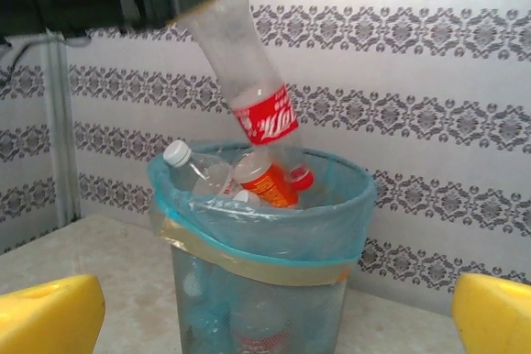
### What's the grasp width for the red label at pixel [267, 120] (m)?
0.057 m wide.

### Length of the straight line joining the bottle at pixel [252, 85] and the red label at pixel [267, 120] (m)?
About 0.039 m, straight-line.

